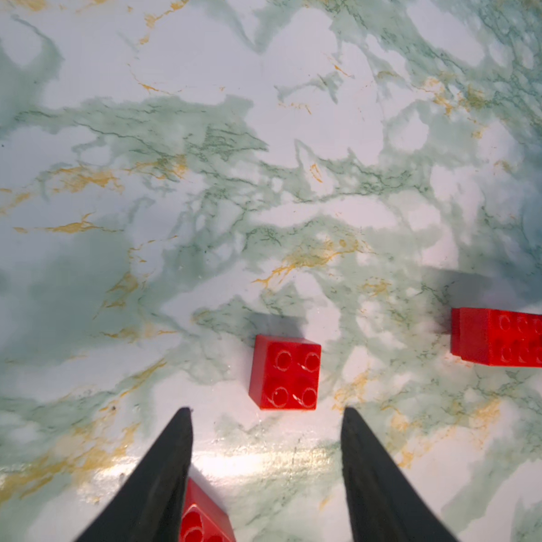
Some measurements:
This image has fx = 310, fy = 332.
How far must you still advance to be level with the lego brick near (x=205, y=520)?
1.0cm
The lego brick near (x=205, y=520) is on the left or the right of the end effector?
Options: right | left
left
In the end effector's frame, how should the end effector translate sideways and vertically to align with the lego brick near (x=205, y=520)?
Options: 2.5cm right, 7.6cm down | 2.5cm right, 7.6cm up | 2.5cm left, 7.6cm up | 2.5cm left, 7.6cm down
2.5cm left, 7.6cm down
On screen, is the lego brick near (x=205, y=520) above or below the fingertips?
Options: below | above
below
